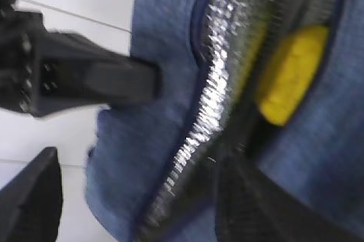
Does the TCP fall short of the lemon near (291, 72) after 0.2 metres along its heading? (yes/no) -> no
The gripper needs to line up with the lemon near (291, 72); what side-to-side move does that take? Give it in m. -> right by 0.087
